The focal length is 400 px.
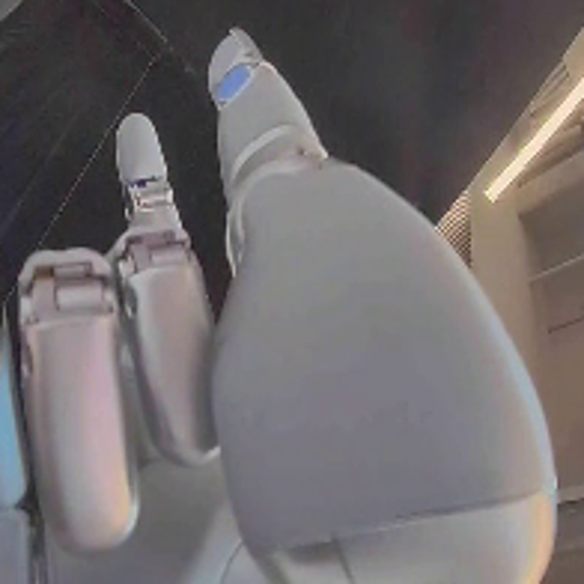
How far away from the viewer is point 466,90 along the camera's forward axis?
1096 millimetres

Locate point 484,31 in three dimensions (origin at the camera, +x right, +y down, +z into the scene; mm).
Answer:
(567, -572, 982)

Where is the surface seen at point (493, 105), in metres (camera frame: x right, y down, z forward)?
(0.651, -0.449, 1.140)

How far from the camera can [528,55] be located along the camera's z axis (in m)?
1.047

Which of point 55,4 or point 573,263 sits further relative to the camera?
point 573,263

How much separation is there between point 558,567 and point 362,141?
1995 mm

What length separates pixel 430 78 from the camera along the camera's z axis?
1056 mm

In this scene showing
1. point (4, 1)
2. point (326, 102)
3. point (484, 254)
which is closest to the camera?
point (4, 1)

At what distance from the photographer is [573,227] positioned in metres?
2.465

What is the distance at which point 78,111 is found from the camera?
0.688 m

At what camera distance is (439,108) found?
112.1 cm

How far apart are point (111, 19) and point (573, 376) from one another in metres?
2.926

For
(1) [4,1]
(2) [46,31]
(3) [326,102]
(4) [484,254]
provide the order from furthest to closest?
1. (4) [484,254]
2. (3) [326,102]
3. (2) [46,31]
4. (1) [4,1]

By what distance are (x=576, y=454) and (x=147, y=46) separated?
274.7 centimetres

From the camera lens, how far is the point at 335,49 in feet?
3.149

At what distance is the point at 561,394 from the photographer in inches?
92.42

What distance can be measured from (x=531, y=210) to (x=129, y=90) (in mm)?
2870

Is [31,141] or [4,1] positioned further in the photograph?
[31,141]

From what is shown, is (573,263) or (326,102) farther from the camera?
(573,263)

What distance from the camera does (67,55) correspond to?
646mm

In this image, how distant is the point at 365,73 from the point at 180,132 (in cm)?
52.3

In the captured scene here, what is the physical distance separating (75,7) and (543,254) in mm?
3001

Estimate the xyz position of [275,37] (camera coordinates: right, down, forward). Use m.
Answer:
(-0.034, -0.500, 0.906)
